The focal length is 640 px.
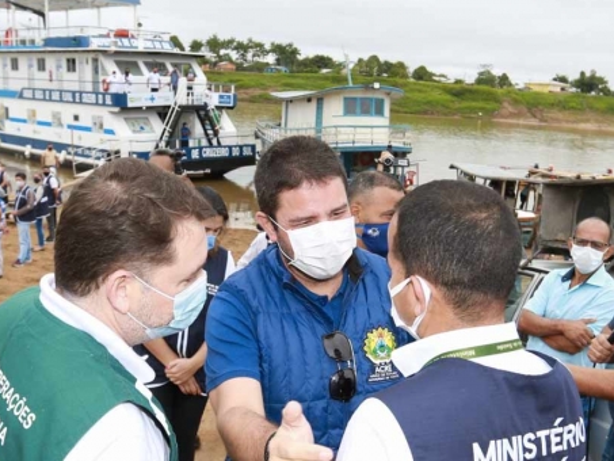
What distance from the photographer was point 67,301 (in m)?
1.48

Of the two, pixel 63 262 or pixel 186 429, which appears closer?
pixel 63 262

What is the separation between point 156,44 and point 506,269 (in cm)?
2365

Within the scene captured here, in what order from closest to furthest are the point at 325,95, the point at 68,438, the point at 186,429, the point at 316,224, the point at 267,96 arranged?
the point at 68,438 → the point at 316,224 → the point at 186,429 → the point at 325,95 → the point at 267,96

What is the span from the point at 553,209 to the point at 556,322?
3526mm

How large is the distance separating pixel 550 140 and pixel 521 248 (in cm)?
4366

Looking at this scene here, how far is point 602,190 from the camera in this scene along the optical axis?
260 inches

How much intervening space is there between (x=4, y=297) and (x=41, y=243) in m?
3.26

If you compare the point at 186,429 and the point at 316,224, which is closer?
the point at 316,224

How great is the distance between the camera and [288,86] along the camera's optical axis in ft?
190

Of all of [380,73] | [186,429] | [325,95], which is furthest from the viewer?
[380,73]

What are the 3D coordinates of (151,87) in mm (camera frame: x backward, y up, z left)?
(-21952, 4921, 5365)

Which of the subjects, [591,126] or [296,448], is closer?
[296,448]

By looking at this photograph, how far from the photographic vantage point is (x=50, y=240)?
39.7ft

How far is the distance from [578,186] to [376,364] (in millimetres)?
5293

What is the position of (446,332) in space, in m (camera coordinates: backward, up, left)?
(-1.52, -0.24, -0.33)

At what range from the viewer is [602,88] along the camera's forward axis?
73422 mm

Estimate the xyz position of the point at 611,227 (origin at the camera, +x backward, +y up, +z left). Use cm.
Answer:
(-648, 3, -309)

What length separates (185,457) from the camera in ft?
11.6

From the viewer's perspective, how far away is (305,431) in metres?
1.47

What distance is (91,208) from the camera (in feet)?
4.97

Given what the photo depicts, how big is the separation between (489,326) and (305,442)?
1.68ft

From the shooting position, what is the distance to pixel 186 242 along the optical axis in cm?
162
